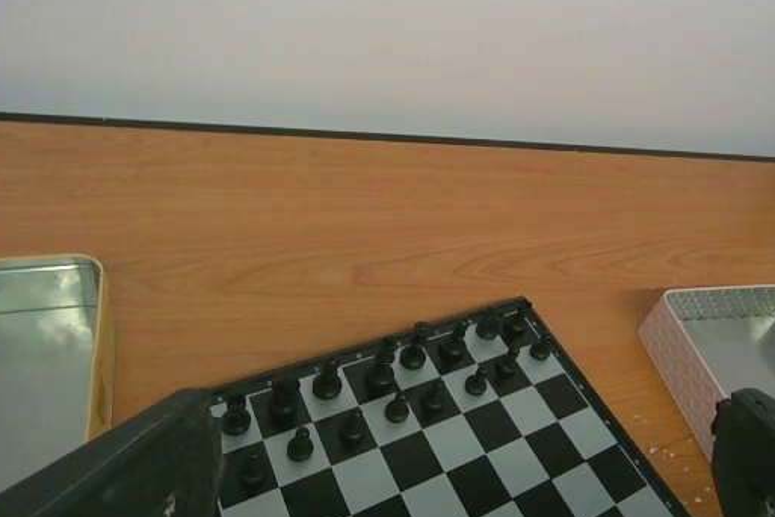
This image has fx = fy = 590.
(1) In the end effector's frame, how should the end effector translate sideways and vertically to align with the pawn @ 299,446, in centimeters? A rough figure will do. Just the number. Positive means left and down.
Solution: 10, 20
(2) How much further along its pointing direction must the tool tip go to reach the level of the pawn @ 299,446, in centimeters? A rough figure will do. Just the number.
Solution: 18
